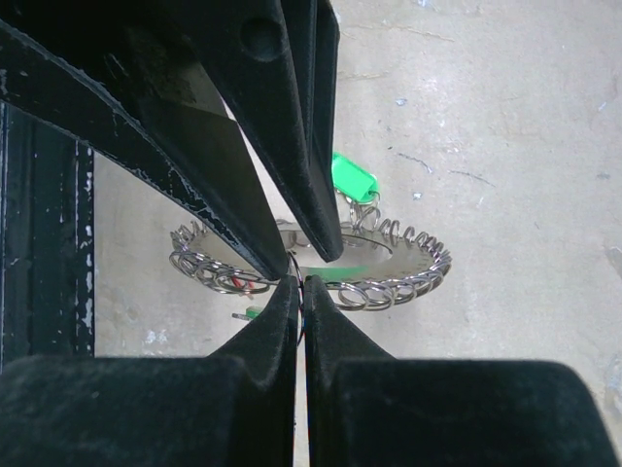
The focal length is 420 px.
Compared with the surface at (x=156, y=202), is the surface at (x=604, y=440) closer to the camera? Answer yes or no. yes
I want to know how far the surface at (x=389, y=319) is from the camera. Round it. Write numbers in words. twenty-nine centimetres
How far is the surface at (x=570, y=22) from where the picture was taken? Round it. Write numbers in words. thirty-two centimetres
